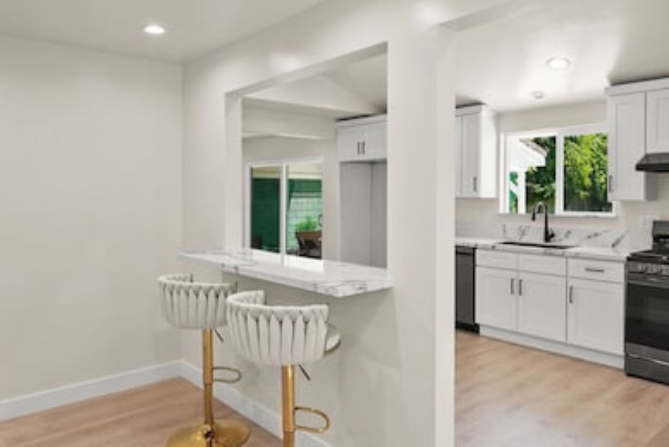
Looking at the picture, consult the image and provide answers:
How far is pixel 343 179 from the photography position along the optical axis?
19.7 feet

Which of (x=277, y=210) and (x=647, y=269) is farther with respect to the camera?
(x=277, y=210)

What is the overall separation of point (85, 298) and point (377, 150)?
3.06 meters

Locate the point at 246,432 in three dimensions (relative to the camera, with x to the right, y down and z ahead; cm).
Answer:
(-50, 121, 326)

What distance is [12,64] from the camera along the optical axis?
3.49 meters

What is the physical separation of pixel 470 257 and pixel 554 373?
4.48ft

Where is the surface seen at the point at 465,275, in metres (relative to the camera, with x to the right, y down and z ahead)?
(1.26, 0.49, 5.19)

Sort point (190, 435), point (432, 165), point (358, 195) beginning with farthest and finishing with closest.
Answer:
1. point (358, 195)
2. point (190, 435)
3. point (432, 165)

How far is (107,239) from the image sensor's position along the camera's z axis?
12.8 feet

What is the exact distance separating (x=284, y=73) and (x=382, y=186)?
326 centimetres

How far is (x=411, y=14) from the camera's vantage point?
2314mm

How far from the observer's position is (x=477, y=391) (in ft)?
12.5

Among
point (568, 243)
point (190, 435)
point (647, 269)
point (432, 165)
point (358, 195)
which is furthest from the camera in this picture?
point (358, 195)

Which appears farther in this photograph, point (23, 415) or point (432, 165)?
point (23, 415)

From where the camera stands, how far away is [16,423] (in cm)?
348

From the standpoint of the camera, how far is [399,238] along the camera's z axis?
239 cm

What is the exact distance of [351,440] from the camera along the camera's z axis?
2715mm

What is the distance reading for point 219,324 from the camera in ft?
10.1

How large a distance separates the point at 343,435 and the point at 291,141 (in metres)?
4.22

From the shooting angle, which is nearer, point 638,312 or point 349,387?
point 349,387

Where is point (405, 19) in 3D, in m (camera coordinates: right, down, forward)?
(0.31, -0.90, 2.35)

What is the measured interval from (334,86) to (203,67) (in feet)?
4.91

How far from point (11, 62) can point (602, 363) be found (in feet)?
15.6
